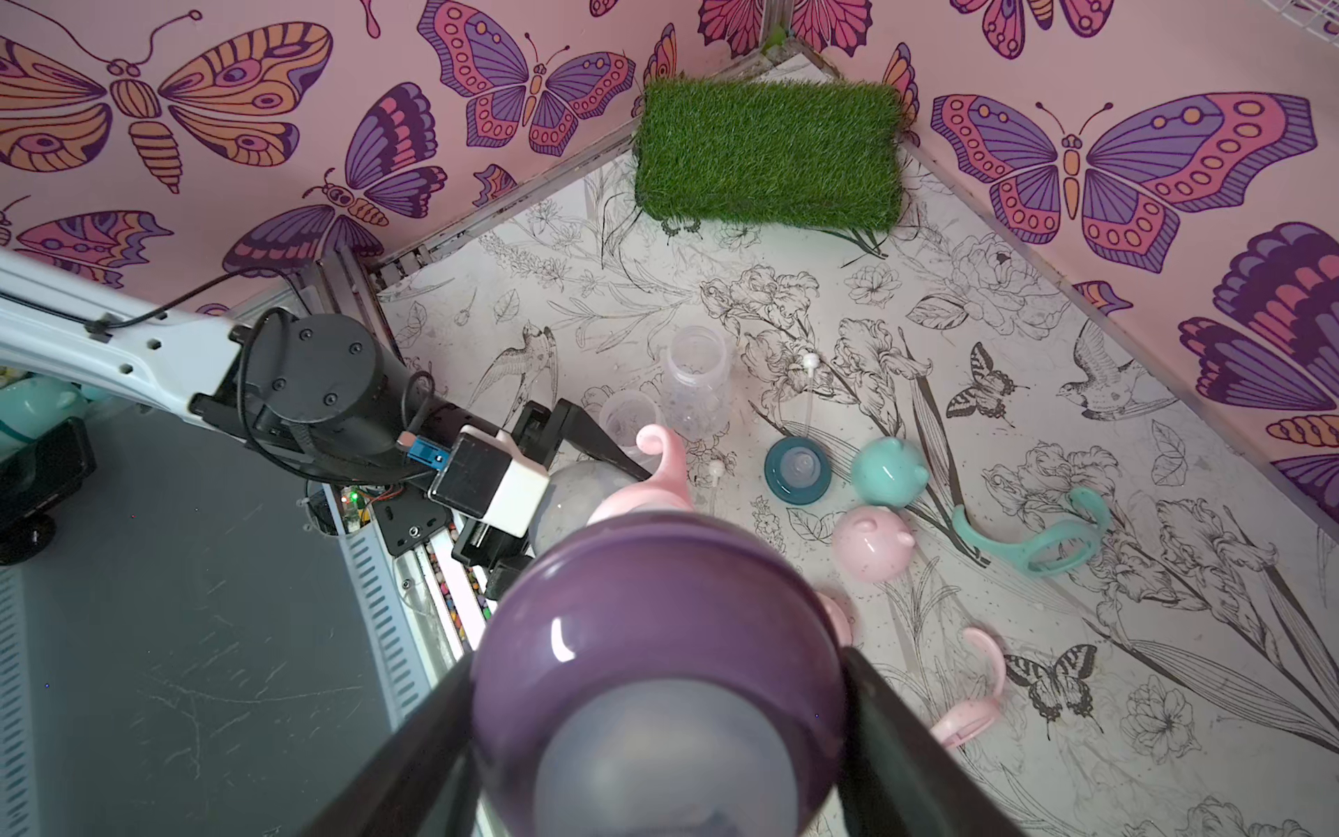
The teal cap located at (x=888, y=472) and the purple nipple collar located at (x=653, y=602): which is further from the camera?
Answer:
teal cap
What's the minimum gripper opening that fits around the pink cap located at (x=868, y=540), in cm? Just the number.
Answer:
7.0
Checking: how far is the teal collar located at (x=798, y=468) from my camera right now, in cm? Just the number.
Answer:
47.8
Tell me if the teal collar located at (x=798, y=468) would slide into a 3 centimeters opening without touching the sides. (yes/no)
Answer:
no
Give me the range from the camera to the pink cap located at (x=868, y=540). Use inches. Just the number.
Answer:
17.1
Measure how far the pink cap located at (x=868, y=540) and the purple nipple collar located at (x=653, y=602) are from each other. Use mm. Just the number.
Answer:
421
